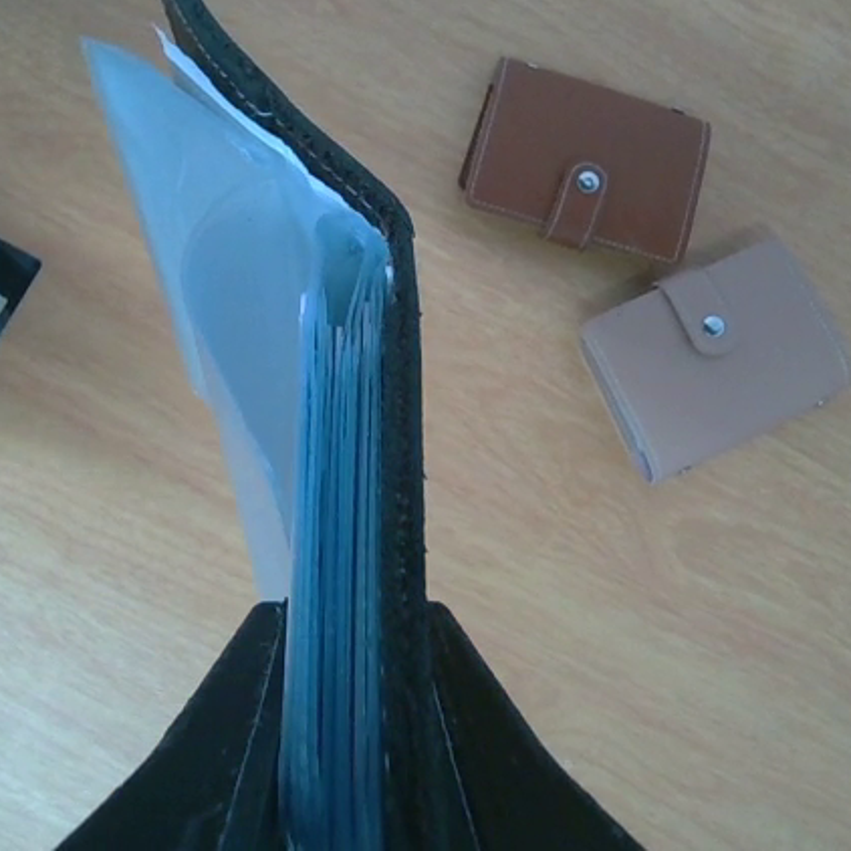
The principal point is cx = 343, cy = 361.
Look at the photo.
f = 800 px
Question: Suppose the camera sits at the origin with axes x right, y down, z forward. Where, in centimeters, is the brown wallet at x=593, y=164?
Answer: (11.4, -8.9, 35.9)

